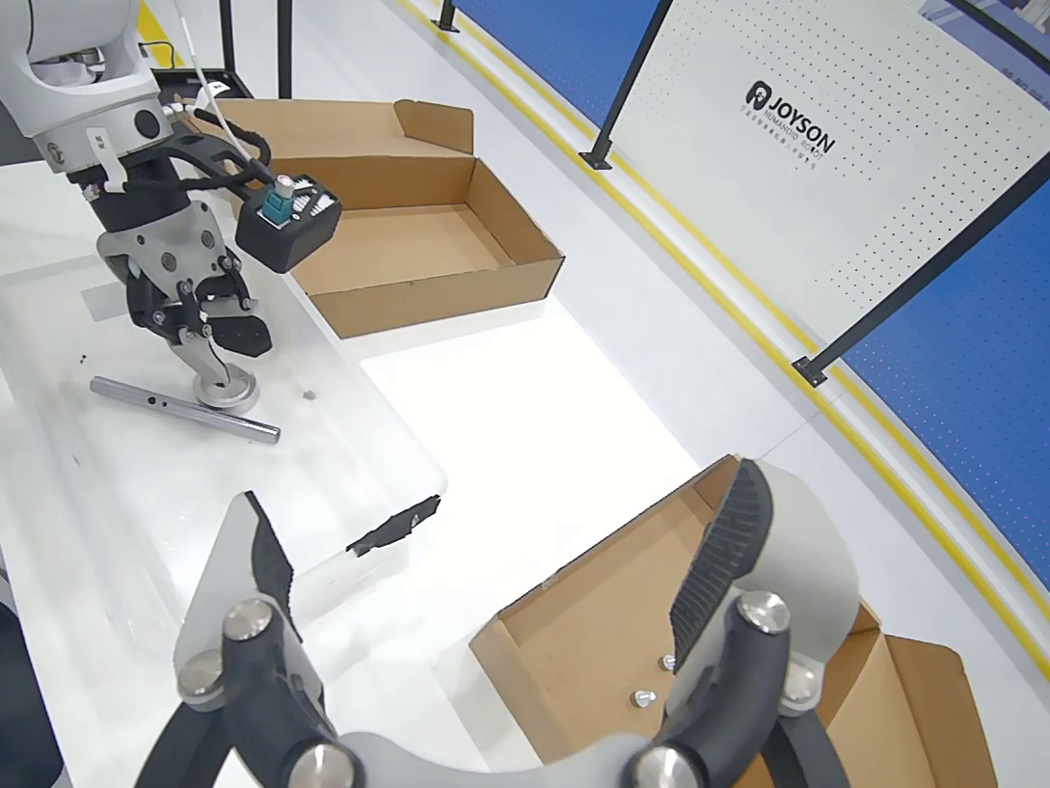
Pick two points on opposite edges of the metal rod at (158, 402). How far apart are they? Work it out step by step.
Physical size ≈ 15.1 cm
Opposite edges: (90, 382), (279, 438)
Apparent size = √((279 − 90)² + (438 − 382)²) = 197 px
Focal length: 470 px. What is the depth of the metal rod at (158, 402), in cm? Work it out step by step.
Distance = focal length × physical size ÷ apparent size = 470 × 15.1 ÷ 197 = 36.0 cm
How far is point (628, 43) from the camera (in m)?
1.85
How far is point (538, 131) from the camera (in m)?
2.05
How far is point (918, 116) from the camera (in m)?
1.35
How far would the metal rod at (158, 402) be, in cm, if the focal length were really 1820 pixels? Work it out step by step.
Distance = focal length × physical size ÷ apparent size = 1820 × 15.1 ÷ 197 = 139.5 cm
